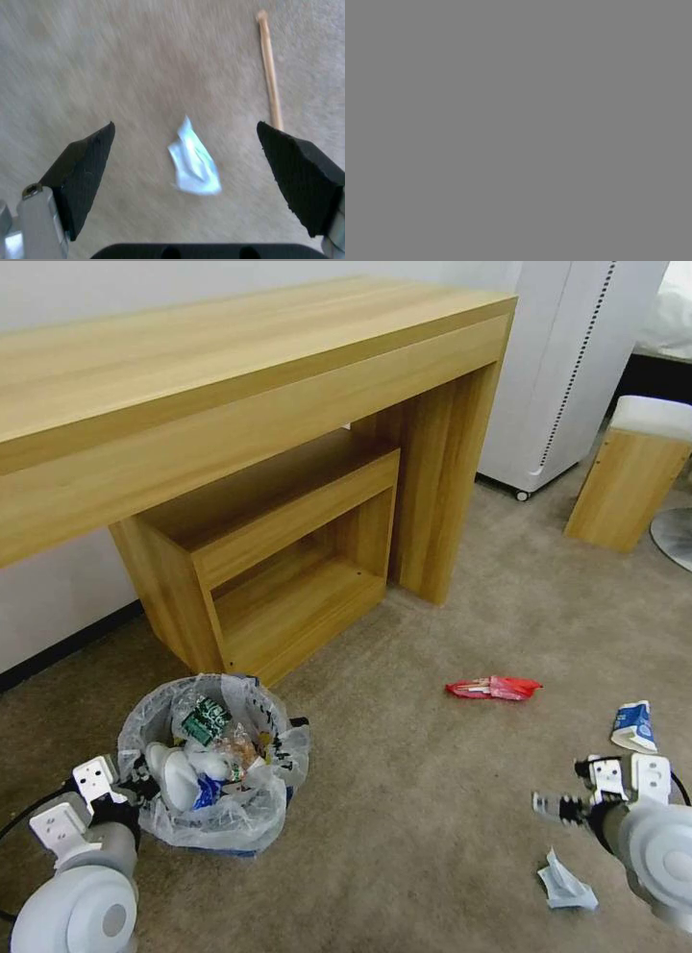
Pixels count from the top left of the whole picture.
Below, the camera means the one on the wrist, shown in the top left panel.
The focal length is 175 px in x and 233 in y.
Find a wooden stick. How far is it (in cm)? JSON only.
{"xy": [270, 72], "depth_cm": 33.3}
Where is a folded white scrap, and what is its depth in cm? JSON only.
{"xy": [194, 167], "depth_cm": 31.6}
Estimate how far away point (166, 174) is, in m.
0.31
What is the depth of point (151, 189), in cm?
30.9
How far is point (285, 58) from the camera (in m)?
0.34
